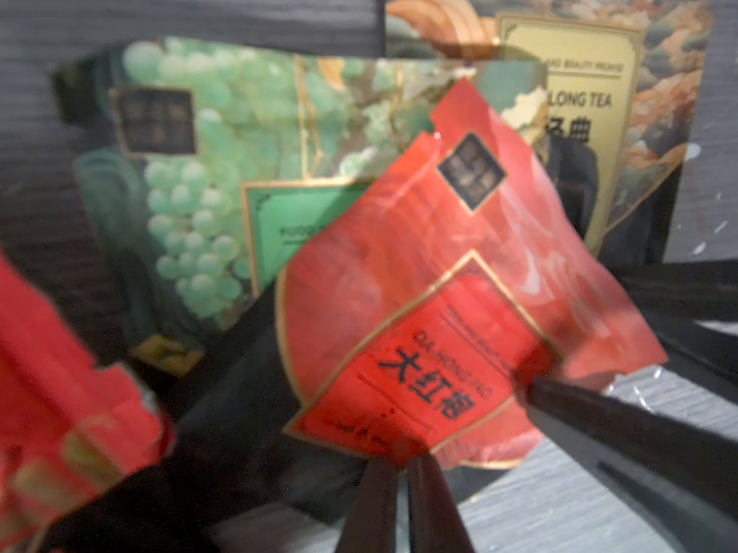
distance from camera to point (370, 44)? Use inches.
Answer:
The camera is 2.7 in from point (370, 44).
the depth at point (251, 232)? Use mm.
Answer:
Somewhere near 68 mm.
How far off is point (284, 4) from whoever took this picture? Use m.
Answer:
Close to 0.065 m.
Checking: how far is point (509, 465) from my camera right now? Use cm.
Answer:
The depth is 9.3 cm.
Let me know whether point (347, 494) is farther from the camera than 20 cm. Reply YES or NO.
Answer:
NO
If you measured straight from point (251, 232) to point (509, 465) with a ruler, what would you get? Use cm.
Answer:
Around 7.9 cm.
